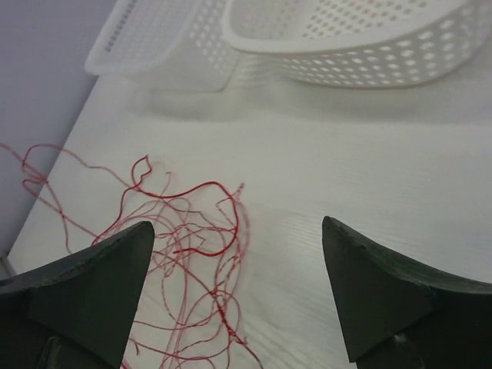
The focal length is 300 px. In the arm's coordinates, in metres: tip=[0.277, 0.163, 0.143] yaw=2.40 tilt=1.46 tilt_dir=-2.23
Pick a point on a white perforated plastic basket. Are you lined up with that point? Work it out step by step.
White perforated plastic basket: pixel (334, 42)
Where the gripper would land if lowered straight down: (332, 278)
Error right in the image ≈ 0.061 m
Error up in the image ≈ 0.125 m
Image right, in the arm's axes = (cos(yaw), sin(yaw)) = (cos(2.40), sin(2.40)) = (-0.737, 0.675)
Image up, in the arm's axes = (-sin(yaw), cos(yaw)) = (-0.675, -0.737)
Move = error right × image right + error up × image up = 0.061 × (-0.737, 0.675) + 0.125 × (-0.675, -0.737) = (-0.129, -0.051) m
Goal = tip + move = (0.277, 0.163) + (-0.129, -0.051) = (0.148, 0.112) m
Distance to move = √((-0.129)² + (-0.051)²) = 0.139 m
Lined up (within 0.02 m)? 0.139 ≥ 0.02, so no
